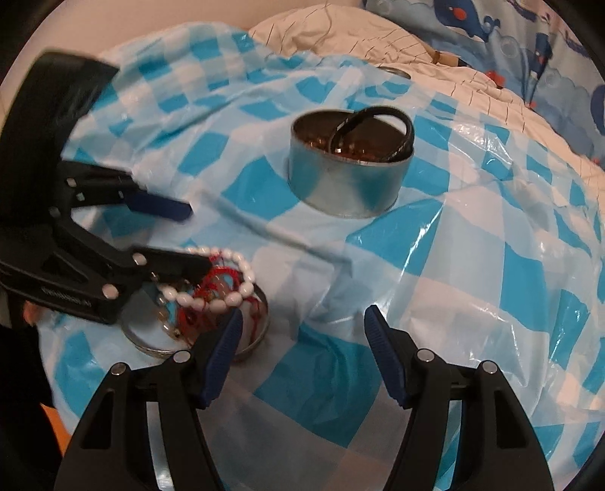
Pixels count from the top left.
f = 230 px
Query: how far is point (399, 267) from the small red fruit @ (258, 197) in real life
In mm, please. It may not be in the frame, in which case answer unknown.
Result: unknown
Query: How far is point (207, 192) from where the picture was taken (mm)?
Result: 186 mm
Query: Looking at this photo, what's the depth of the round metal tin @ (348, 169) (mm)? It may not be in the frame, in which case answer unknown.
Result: 137 mm
